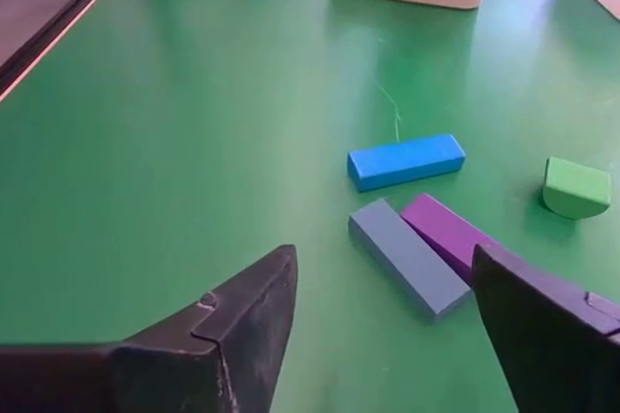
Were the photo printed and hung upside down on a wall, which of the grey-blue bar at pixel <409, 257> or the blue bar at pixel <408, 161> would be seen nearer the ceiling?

The grey-blue bar

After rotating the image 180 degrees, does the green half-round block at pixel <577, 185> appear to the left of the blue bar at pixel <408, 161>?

Yes

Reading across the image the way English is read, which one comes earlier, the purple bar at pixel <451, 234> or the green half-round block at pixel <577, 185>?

The purple bar

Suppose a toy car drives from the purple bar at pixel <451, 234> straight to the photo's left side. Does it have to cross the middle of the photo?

Yes

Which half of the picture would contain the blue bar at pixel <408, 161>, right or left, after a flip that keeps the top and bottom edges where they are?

Left

